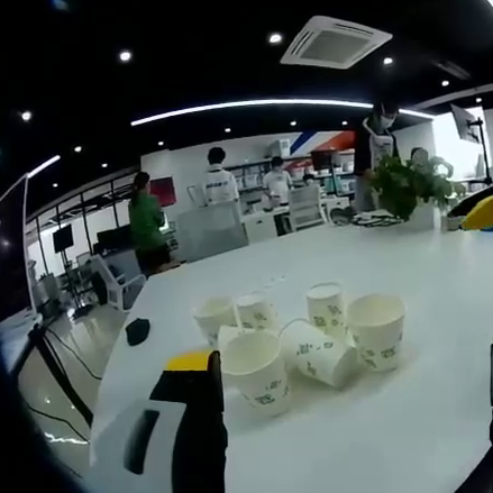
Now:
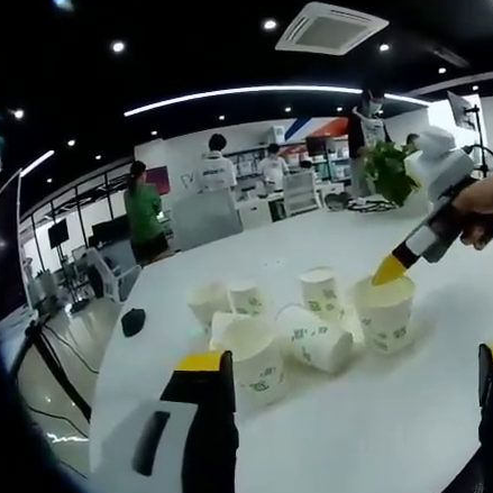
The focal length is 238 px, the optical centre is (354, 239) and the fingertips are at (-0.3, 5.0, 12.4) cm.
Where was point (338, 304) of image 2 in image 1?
[343, 320]
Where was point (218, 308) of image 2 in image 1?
[224, 321]
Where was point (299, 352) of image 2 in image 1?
[304, 366]
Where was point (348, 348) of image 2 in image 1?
[353, 363]
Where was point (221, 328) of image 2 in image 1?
[226, 341]
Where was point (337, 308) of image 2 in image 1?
[342, 323]
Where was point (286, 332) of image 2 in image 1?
[292, 347]
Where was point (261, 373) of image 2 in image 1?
[266, 386]
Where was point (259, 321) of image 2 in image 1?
[265, 336]
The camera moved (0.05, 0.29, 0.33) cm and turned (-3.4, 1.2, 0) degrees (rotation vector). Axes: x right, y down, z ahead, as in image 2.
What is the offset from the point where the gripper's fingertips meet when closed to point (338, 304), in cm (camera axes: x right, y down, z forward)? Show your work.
Match in image 1: (343, 320)
Lens distortion: small
Corrected for the turn = (343, 320) rotated by (3.4, -1.2, 0) degrees = (338, 305)
Parallax in y = 305 − 304 = 1 px, too small to triangulate
Depth ≈ 32.6 cm
Right of the camera ≈ -2.2 cm
Down from the camera ≈ 9.1 cm
From the fingertips = (right, down, depth) − fingertips = (-2.2, 9.1, 32.6) − (-0.3, 5.0, 12.4) = (-1.9, 4.1, 20.2) cm
Would closing now pinch that exact spot? no
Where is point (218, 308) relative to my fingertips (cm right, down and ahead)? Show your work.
Match in image 1: (224, 321)
Lens distortion: too large to triangulate
Depth ≈ 29.4 cm
Right of the camera ≈ -19.6 cm
Down from the camera ≈ 9.9 cm
From the fingertips = (right, down, depth) − fingertips = (-19.6, 9.9, 29.4) − (-0.3, 5.0, 12.4) = (-19.3, 4.9, 17.0) cm
Would closing now pinch that exact spot? no
